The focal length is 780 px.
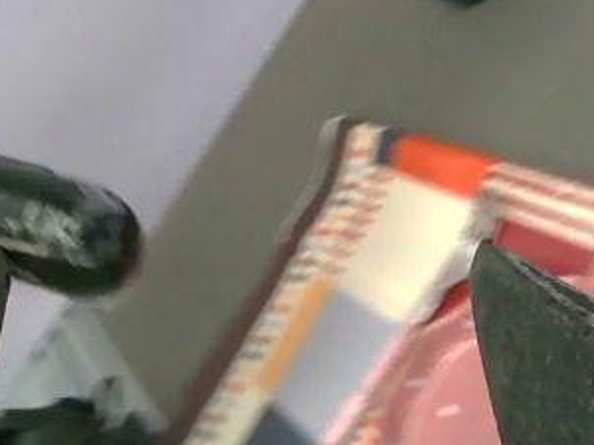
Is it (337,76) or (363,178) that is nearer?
(363,178)

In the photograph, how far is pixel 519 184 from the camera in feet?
1.635

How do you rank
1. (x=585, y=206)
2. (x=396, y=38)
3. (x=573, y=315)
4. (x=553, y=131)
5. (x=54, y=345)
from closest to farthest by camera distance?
(x=573, y=315)
(x=585, y=206)
(x=553, y=131)
(x=396, y=38)
(x=54, y=345)

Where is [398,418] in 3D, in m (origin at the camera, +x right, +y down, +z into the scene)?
(0.061, 0.118, 0.484)

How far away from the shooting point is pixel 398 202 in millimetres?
579

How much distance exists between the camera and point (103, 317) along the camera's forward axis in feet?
2.635

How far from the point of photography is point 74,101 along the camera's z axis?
773 millimetres

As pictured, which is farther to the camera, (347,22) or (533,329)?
(347,22)

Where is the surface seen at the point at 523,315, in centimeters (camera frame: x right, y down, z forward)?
(3.6, 1.5, 12.6)

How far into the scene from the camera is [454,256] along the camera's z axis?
20.67 inches

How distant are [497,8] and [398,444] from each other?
340 mm

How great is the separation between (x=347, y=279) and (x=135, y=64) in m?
0.356

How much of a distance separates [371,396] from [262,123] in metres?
0.331

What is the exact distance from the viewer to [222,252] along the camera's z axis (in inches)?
28.04

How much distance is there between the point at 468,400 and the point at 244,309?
0.240 m

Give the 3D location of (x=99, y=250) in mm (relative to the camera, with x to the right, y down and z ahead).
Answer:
(-54, 7, 212)

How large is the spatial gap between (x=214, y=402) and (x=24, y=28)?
39.3cm

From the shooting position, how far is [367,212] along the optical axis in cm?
60.0

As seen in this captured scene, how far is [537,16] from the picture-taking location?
57.2cm

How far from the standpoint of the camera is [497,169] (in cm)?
51.5

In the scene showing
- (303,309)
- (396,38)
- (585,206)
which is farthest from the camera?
(396,38)

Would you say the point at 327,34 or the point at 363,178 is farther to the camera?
the point at 327,34

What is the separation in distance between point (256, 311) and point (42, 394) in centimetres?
30.8
